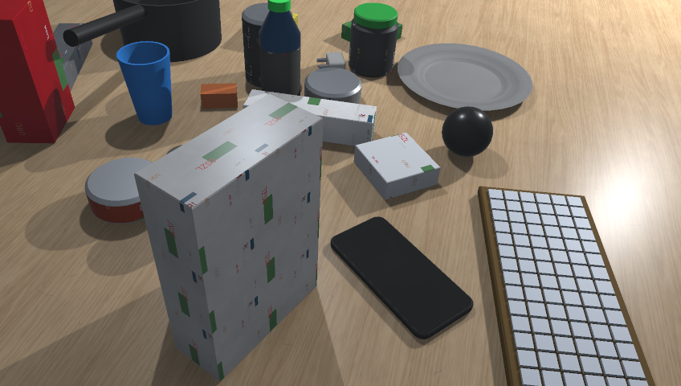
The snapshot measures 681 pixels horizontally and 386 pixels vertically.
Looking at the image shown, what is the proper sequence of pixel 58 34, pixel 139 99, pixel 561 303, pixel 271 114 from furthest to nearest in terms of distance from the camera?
pixel 58 34 → pixel 139 99 → pixel 561 303 → pixel 271 114

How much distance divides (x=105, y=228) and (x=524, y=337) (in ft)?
1.492

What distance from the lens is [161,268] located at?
43.9 centimetres

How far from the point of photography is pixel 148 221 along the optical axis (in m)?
0.407

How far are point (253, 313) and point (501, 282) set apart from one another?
0.845ft

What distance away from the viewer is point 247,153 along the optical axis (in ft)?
1.329

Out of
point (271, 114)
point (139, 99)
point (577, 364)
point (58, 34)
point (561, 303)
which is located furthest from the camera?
point (58, 34)

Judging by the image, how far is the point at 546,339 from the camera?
525 mm

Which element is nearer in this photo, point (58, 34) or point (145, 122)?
point (145, 122)

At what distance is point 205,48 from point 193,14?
6.6 centimetres

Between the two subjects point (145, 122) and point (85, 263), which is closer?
point (85, 263)

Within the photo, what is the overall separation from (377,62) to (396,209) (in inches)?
12.23

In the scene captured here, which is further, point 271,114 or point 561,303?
point 561,303

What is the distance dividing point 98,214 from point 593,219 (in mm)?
566

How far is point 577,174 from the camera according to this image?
747 mm

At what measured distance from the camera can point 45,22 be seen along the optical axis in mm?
706

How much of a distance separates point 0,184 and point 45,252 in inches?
5.54

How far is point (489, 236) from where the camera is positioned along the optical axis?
2.062 feet

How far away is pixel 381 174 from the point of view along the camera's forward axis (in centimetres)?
67.9

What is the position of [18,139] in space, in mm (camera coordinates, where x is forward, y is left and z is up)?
(730, 417, 69)

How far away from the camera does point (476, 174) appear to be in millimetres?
736

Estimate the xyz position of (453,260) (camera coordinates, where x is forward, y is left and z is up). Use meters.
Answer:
(0.618, -0.124, -0.074)

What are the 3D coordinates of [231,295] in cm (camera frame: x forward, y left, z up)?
(44.5, 8.6, -8.1)
